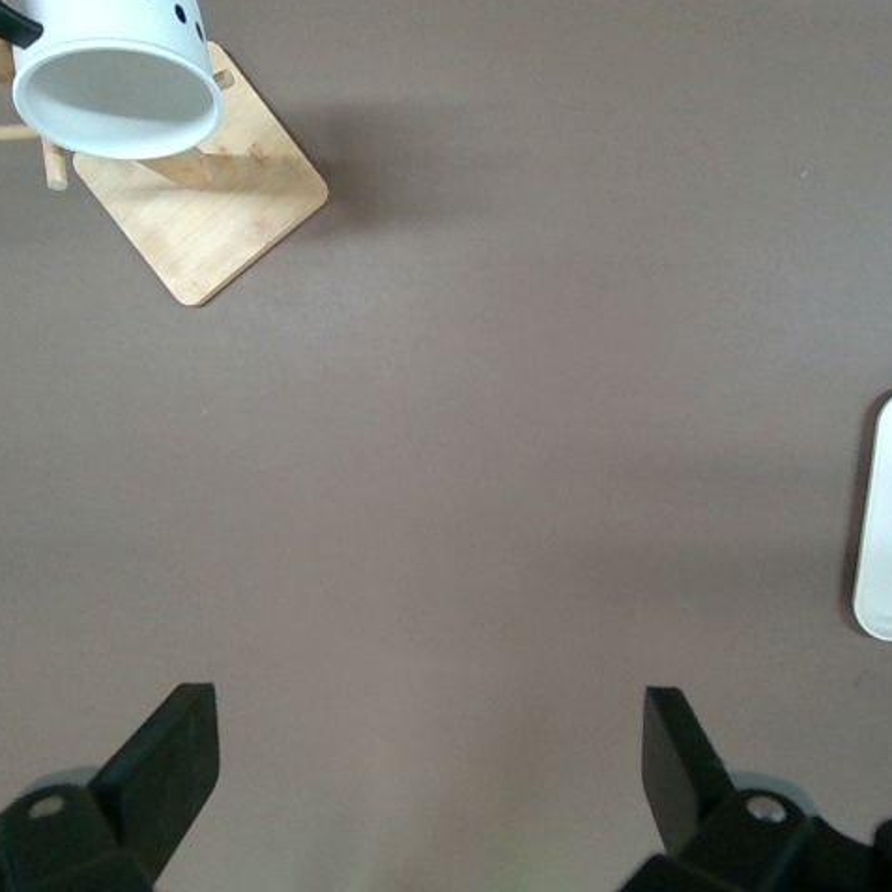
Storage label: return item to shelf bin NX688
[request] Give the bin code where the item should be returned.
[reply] NX688
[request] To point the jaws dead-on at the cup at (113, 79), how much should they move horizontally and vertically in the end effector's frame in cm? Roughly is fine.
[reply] 16 centimetres left and 22 centimetres up
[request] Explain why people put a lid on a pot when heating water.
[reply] A lid traps heat and steam, so the water boils faster.
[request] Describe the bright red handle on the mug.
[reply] The handle is black, not red.
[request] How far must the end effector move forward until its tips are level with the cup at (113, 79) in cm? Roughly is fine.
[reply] 19 centimetres
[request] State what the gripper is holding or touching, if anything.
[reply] Nothing; the jaws are open and empty.
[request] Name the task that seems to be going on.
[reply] Possibly hanging or removing a mug on a wooden rack.
